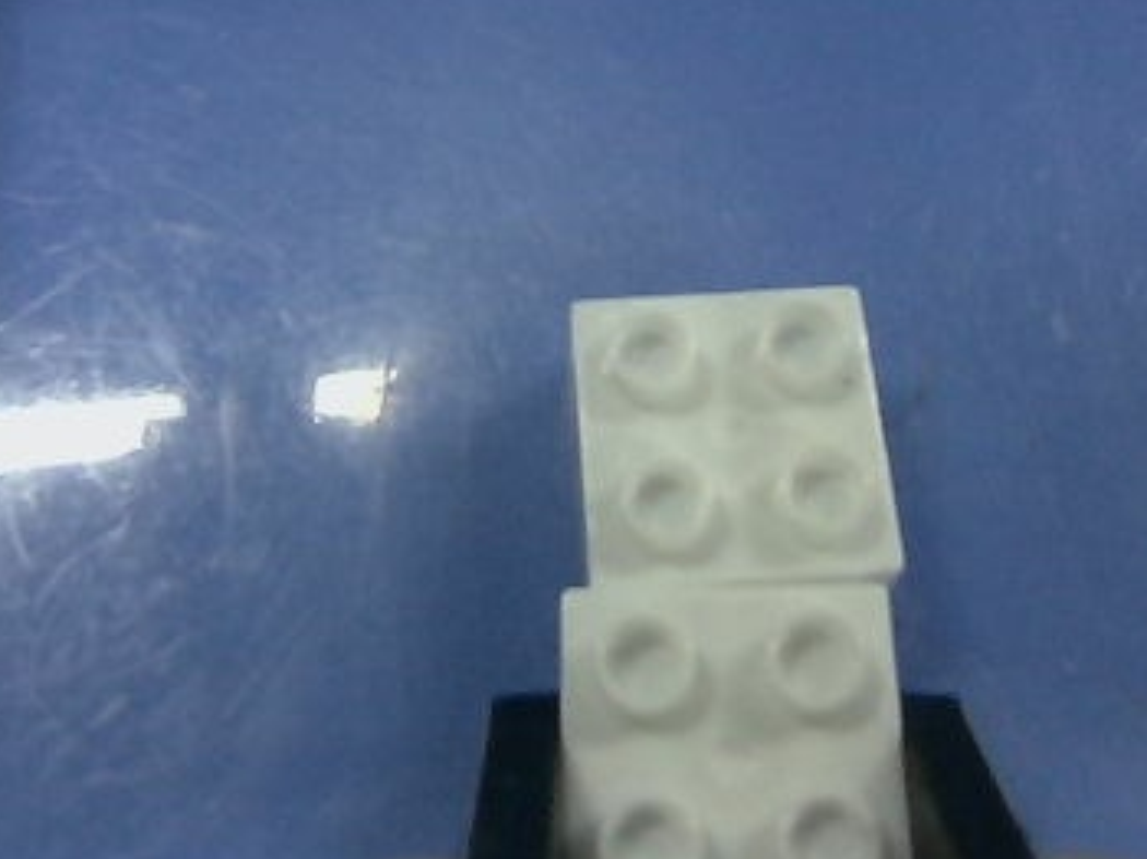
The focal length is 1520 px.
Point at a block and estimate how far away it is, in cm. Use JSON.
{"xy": [732, 768], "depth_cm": 14.1}
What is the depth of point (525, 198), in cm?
19.3
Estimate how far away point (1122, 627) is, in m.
0.17
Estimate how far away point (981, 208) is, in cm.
19.6
